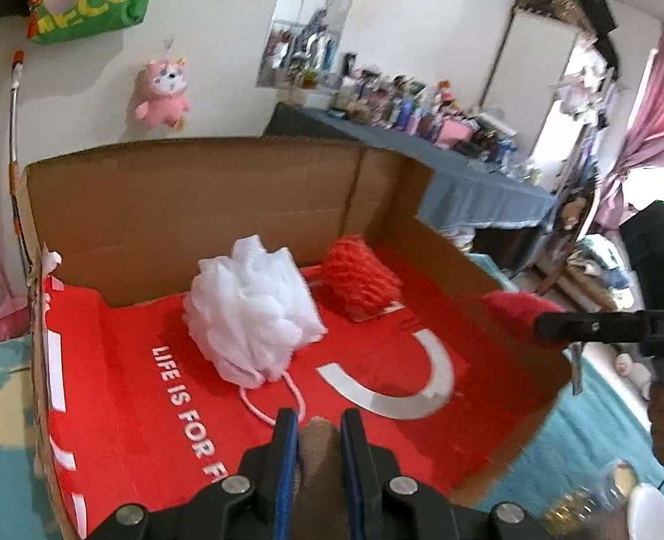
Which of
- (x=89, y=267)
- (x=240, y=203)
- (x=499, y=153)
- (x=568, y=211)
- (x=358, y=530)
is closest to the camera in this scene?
(x=358, y=530)

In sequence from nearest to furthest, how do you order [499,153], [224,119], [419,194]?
[419,194]
[224,119]
[499,153]

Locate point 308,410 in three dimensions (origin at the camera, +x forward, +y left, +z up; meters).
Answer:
(0.224, 0.016, -0.094)

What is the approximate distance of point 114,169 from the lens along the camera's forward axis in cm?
19.6

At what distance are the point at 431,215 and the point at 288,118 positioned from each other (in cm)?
59.7

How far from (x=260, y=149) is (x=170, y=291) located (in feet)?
0.465

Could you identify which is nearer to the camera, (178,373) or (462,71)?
(178,373)

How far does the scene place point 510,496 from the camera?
0.203 m

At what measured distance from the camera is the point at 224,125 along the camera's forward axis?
3.732 feet

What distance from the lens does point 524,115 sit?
5.074 ft

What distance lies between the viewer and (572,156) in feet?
5.378

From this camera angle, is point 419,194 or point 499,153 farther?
point 499,153

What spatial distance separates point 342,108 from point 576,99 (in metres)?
1.193

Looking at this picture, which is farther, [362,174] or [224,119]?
[224,119]

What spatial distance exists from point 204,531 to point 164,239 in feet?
0.781

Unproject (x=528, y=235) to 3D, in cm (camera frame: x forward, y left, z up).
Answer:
(156.4, -97.7, 21.0)

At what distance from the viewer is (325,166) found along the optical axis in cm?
30.6

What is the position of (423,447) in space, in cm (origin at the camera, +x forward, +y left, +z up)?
(22.2, -6.8, -12.5)

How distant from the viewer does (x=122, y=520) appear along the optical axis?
0.175ft

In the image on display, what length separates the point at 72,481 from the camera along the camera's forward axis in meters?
0.111

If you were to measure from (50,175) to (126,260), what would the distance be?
9.4 cm

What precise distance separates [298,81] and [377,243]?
1.007 m

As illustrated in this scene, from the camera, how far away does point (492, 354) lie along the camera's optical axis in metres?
0.307
